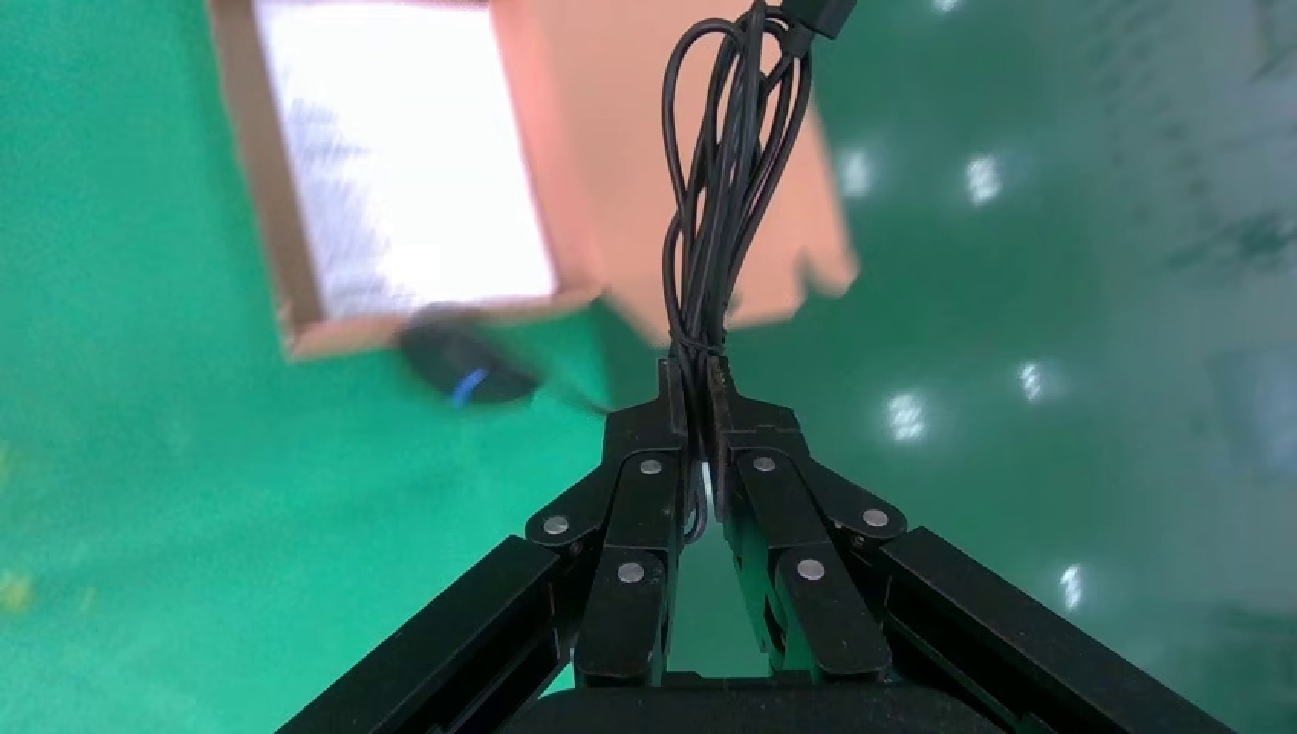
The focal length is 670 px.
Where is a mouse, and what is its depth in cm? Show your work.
Position in the image: (459, 363)
Opposite edges: (418, 313), (508, 403)
Span in pixels = √((508 - 418)² + (403 - 313)²) = 127 px
True span ≈ 7.4 cm
Depth = focal length · true span / span in pixels = 670 · 7.4 / 127 = 39.0 cm
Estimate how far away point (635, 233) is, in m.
0.459
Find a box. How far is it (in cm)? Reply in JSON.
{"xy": [291, 262], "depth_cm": 35.0}
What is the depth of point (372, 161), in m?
0.376
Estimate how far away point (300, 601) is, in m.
0.338
